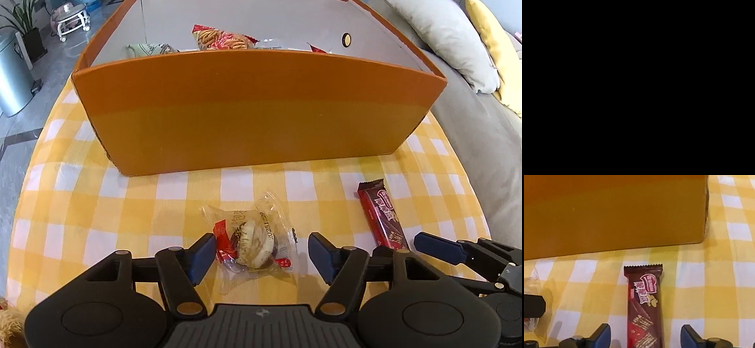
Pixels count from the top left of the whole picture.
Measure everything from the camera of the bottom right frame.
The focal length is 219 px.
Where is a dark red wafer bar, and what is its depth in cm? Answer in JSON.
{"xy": [645, 325], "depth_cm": 14.0}
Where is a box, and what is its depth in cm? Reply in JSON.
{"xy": [591, 197], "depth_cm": 18.4}
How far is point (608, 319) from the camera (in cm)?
18.9
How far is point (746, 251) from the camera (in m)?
0.211
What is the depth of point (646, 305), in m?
0.149
